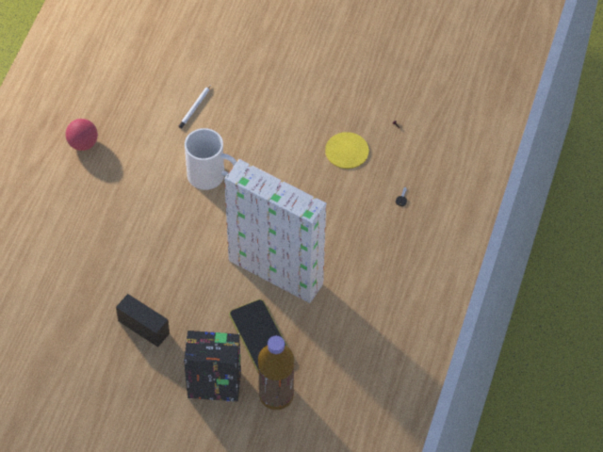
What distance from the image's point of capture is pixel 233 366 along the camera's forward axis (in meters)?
3.28

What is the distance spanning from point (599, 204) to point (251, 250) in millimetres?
1446

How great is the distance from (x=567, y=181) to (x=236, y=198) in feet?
5.09

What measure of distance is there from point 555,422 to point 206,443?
1.23m

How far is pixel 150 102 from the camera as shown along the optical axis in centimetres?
377.5

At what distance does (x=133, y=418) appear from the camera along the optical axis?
3379mm

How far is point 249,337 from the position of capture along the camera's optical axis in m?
3.46

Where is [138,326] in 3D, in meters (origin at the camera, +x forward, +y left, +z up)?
(3.445, 0.315, -0.193)

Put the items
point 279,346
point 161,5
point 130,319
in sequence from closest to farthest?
point 279,346 < point 130,319 < point 161,5

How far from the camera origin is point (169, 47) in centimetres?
385.3

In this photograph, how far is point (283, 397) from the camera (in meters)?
3.35

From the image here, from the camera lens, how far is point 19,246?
3.58 m

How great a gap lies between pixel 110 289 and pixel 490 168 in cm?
82.0

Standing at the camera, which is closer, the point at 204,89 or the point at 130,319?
the point at 130,319

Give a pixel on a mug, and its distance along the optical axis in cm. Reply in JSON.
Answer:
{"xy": [205, 158], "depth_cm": 356.8}

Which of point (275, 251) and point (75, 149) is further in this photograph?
point (75, 149)

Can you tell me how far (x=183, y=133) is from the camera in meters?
3.73

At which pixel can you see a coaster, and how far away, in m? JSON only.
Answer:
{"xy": [347, 150], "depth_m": 3.708}

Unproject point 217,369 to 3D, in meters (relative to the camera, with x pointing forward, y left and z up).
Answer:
(3.294, 0.155, -0.264)
